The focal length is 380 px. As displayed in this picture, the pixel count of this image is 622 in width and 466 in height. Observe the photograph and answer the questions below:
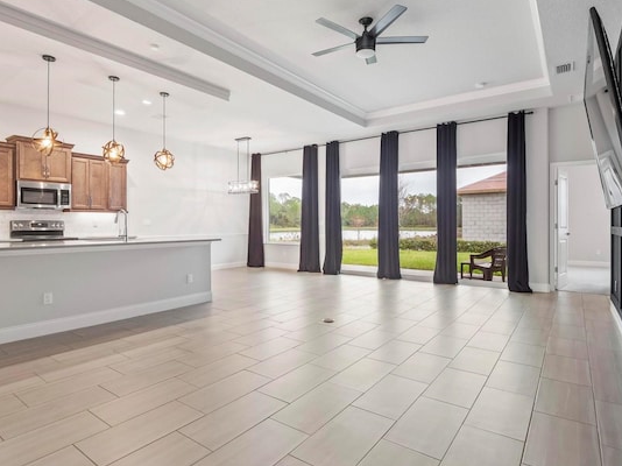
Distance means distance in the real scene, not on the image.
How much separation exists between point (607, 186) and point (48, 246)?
17.8 ft

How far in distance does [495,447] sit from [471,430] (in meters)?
0.17

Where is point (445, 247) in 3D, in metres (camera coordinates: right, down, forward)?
(2.62, 0.29, 7.46)

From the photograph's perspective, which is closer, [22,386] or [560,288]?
[22,386]

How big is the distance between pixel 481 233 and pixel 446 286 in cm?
280

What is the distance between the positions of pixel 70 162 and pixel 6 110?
1.18m

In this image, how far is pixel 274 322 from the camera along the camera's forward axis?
181 inches

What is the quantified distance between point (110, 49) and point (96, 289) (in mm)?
2805

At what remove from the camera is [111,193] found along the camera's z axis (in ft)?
23.8

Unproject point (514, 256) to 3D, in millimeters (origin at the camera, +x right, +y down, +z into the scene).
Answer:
(3554, 421, 6732)

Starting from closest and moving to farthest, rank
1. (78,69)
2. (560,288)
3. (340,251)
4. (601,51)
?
(601,51), (78,69), (560,288), (340,251)

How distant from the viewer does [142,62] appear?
4.53 meters

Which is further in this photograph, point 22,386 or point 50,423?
point 22,386

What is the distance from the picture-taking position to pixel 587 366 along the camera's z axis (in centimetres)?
326

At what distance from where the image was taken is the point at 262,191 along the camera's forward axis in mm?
10521

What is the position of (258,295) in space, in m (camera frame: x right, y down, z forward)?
(-0.90, 1.05, 6.29)

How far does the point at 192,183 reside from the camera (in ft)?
30.2

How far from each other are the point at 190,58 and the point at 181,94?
123 centimetres

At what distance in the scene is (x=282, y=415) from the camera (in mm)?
2352

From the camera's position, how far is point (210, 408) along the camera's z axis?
7.97ft

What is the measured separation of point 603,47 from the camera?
2.44 meters

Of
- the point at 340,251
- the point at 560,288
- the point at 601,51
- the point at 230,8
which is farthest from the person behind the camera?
the point at 340,251

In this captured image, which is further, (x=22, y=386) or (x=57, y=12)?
(x=57, y=12)
